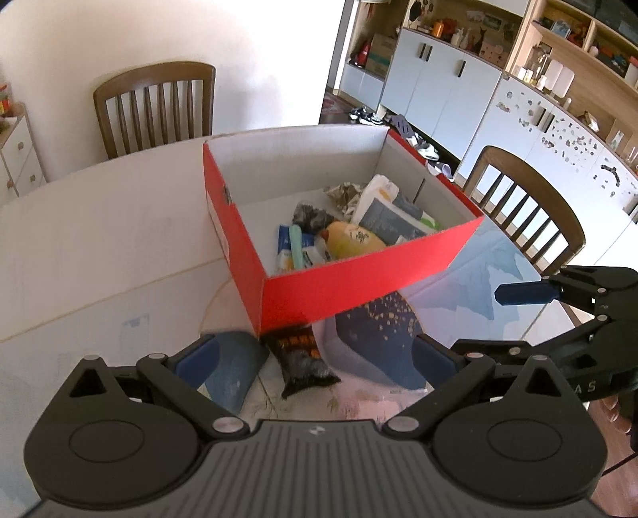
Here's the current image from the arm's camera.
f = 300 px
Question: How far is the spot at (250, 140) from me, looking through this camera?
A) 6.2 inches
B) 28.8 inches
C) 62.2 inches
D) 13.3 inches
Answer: D

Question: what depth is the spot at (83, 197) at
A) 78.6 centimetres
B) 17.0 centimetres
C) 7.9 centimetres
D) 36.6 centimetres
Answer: D

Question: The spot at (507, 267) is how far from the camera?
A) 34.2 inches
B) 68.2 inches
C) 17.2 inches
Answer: C

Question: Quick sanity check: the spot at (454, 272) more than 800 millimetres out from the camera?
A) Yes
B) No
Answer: B

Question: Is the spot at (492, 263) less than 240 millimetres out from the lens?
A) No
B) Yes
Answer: A

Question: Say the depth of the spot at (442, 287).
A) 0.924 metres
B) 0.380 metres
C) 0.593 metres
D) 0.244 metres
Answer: B

